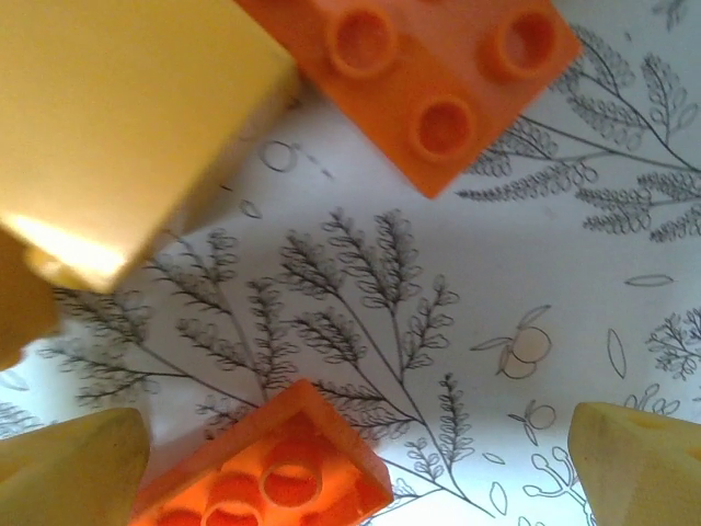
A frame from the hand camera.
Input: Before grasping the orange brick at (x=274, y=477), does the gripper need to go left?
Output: yes
